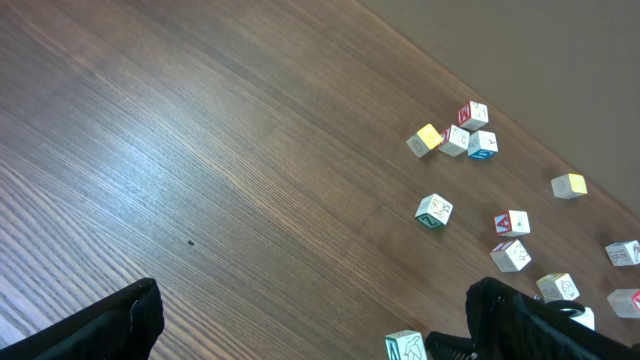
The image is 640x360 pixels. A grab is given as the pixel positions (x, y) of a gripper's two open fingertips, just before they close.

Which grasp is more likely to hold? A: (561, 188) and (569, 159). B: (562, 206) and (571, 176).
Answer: B

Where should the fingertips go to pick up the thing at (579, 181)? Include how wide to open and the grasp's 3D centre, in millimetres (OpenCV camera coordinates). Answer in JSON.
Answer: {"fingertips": [[559, 168], [568, 210]], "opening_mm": 73, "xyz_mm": [388, 13, 511]}

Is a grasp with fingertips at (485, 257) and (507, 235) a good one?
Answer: No

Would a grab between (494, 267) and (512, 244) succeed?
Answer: Yes

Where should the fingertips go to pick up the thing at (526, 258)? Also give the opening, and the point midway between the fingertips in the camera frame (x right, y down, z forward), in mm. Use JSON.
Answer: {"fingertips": [[484, 238], [523, 278]], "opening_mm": 73, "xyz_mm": [248, 104, 434]}

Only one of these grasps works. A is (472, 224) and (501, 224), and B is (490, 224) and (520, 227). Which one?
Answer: B

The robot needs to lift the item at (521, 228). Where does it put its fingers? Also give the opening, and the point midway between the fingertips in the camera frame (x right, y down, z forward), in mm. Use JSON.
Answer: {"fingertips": [[491, 218], [518, 237]], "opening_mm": 48, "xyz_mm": [259, 66, 452]}

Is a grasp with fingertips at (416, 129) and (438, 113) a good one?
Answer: No

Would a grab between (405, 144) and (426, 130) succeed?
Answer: Yes

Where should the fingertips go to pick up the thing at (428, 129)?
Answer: [[415, 124], [427, 164]]

